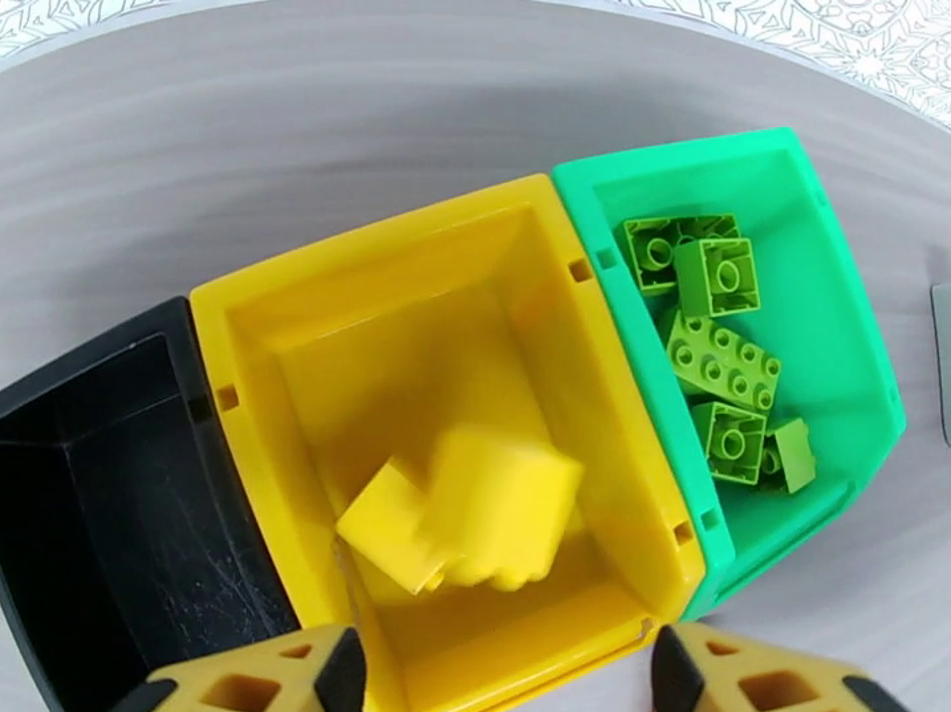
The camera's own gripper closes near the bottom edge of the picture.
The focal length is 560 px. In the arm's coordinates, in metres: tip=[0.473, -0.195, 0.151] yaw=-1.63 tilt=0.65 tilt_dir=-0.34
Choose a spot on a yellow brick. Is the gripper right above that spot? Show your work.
Yellow brick: at (487, 511)
Spot straight below the gripper: (435, 568)
Gap right in the picture ≈ 0.017 m
Gap up in the picture ≈ 0.021 m
Picture right, in the arm's axes = (cos(yaw), sin(yaw)) = (cos(-1.63), sin(-1.63)) = (-0.059, -0.998)
Picture up, in the arm's axes = (-sin(yaw), cos(yaw)) = (0.998, -0.059)
Move = gap right × picture right + gap up × picture up = 0.017 × (-0.059, -0.998) + 0.021 × (0.998, -0.059) = (0.020, -0.018) m
Goal = tip + move = (0.473, -0.195) + (0.020, -0.018) = (0.493, -0.213) m
Length of the move = √(0.020² + (-0.018)²) = 0.027 m
Lined up (within 0.02 m)? 0.027 ≥ 0.02, so no
